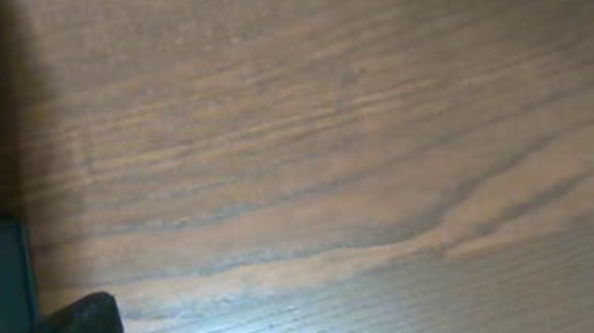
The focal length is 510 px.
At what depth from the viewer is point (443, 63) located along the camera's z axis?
0.836 ft

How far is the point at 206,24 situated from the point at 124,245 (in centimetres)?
12.2

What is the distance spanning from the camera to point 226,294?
0.270m

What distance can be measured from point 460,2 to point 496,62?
0.120 ft

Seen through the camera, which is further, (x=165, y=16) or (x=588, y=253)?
(x=165, y=16)

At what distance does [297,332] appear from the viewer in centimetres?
26.5

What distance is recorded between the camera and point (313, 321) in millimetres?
264

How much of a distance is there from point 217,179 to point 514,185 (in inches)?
5.98

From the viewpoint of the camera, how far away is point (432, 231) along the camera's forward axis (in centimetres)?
25.6

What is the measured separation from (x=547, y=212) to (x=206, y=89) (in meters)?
0.186

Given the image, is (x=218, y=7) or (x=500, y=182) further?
(x=218, y=7)

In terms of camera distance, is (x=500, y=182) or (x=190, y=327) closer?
(x=500, y=182)

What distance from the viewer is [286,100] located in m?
0.266

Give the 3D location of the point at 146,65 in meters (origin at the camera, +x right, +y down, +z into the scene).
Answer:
(-0.077, -0.053, 0.276)

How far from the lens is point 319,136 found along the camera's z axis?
0.866ft

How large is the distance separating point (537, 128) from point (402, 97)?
71mm

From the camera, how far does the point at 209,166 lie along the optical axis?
0.892ft

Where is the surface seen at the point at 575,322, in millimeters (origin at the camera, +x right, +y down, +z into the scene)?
(141, 79, 246)

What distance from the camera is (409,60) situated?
10.13 inches

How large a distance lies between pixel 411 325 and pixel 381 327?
15mm

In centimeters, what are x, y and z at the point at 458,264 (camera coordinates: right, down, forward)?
(8.2, 5.0, 25.4)
